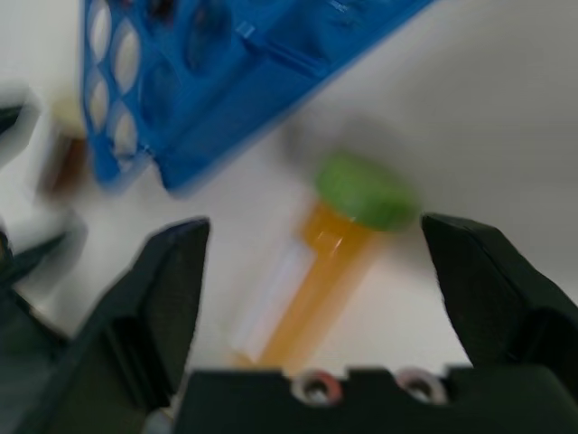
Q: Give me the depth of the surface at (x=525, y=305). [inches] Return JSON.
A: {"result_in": 2.5}
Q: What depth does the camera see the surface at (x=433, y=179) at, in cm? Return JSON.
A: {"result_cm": 10.9}
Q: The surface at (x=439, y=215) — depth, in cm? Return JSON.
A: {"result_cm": 10.6}
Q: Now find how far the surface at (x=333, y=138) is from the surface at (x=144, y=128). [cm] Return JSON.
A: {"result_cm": 8.2}
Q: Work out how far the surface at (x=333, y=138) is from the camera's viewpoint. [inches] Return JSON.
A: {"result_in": 5.2}
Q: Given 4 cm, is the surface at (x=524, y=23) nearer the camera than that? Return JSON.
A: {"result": false}
